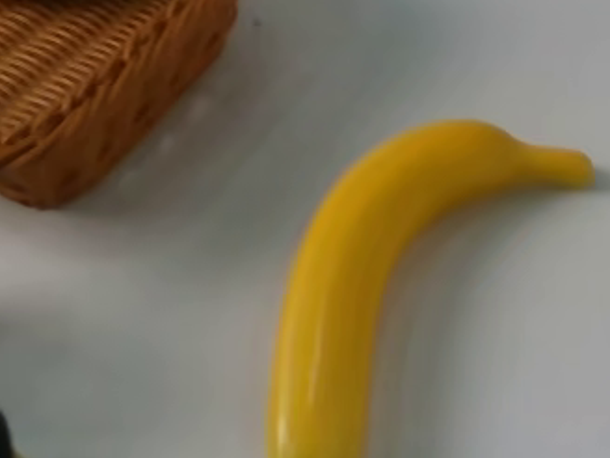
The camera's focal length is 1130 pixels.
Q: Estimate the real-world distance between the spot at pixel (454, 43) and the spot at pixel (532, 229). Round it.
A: 11 cm
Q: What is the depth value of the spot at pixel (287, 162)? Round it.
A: 49 cm
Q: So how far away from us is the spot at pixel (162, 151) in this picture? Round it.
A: 50 cm
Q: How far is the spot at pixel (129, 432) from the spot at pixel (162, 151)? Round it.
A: 13 cm
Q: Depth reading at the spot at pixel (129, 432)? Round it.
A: 42 cm
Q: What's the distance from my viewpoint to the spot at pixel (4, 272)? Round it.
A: 46 cm
